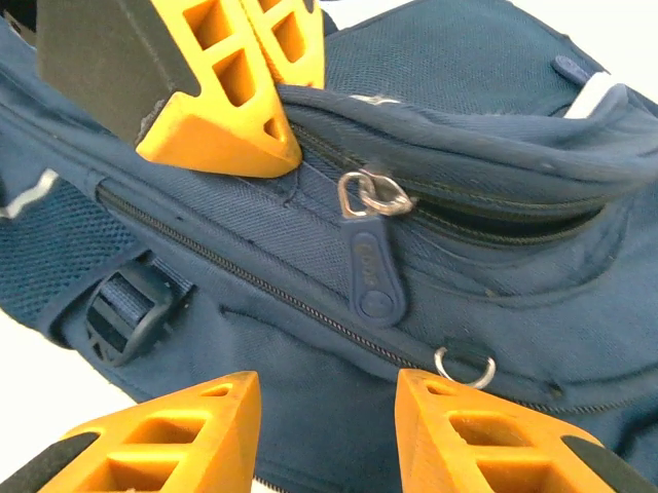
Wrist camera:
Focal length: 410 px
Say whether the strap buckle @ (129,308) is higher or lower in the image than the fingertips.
higher
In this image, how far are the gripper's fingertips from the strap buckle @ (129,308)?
101 mm
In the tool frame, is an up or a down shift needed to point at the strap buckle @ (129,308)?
down
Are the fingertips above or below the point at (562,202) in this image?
below
